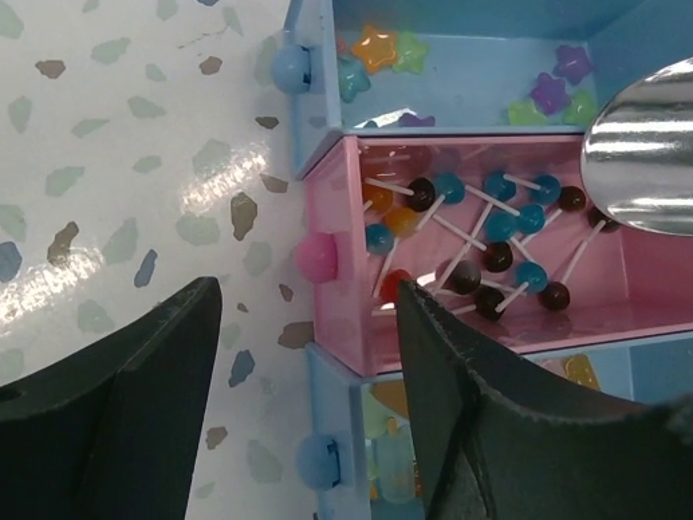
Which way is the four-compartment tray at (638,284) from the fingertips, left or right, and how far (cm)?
15.9 to the right

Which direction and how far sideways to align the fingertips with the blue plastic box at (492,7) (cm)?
8.1 to the right

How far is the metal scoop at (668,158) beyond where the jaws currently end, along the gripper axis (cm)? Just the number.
3.6

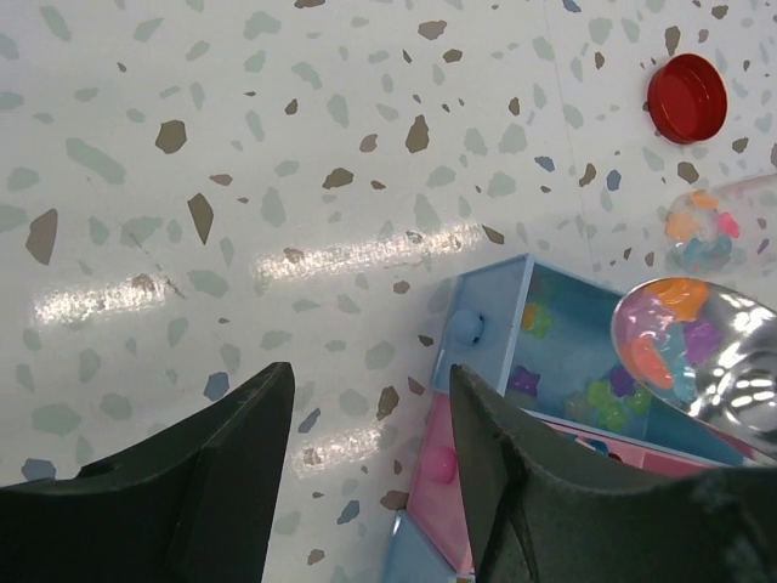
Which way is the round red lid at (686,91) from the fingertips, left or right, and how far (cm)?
23.1 to the right

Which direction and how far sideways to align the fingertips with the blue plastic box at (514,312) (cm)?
6.3 to the right

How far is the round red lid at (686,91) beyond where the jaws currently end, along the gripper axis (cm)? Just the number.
27.0

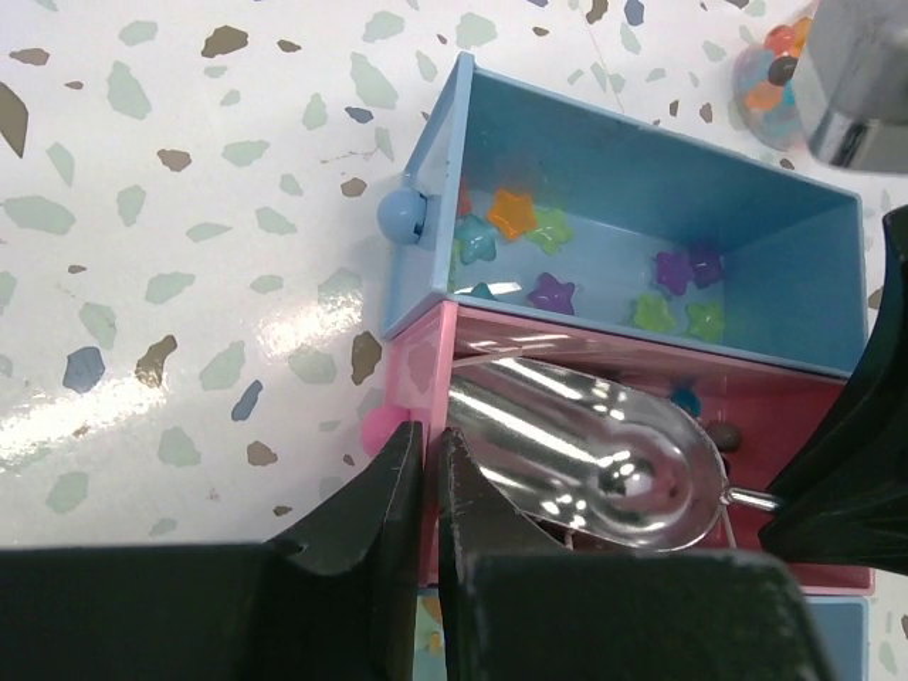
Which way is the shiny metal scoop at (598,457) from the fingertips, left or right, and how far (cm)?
5.6 to the right

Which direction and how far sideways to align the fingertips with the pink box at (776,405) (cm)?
13.9 to the right

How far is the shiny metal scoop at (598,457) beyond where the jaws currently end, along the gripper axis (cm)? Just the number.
2.0

